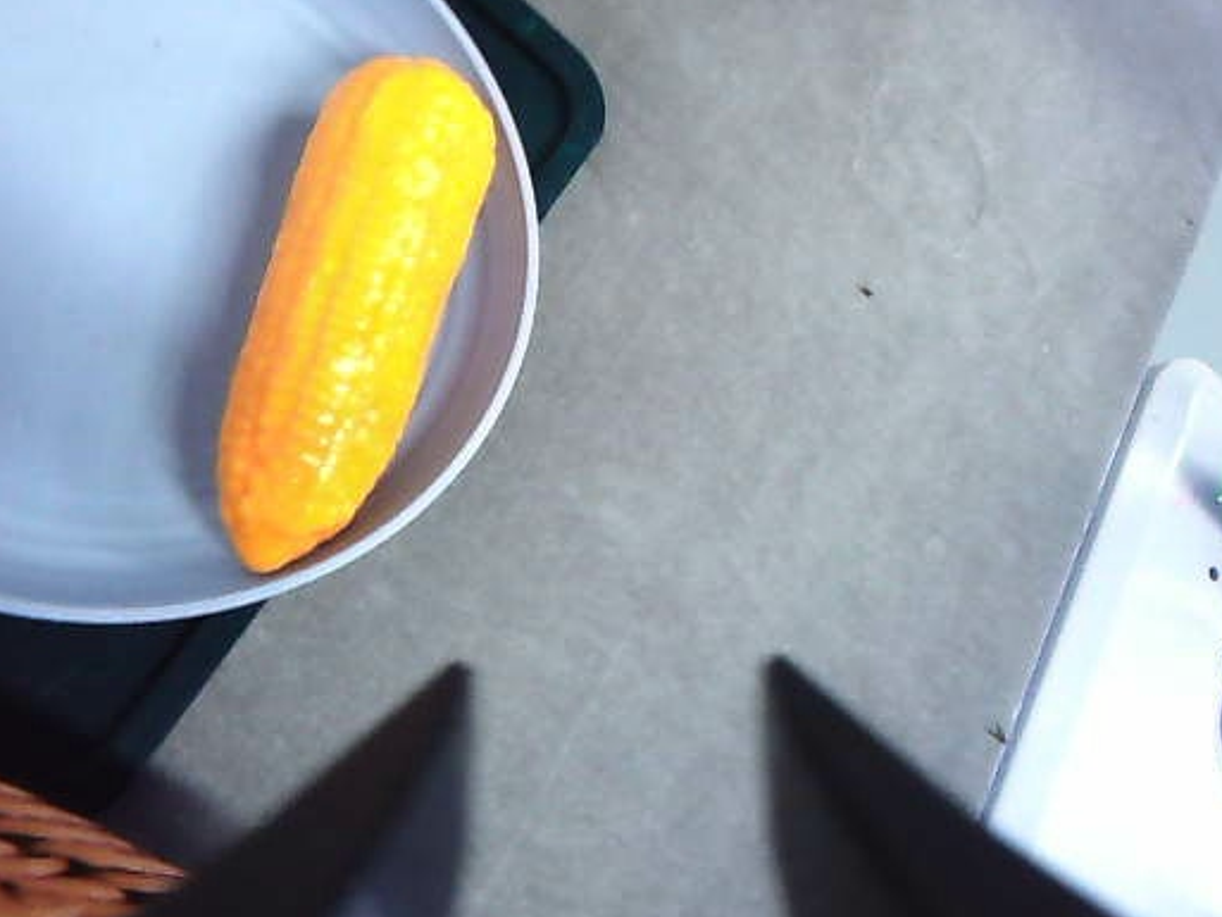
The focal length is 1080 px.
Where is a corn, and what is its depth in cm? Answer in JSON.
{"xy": [358, 308], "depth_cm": 25.9}
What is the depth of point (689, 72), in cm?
37.5
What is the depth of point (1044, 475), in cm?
41.3
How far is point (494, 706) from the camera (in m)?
0.306
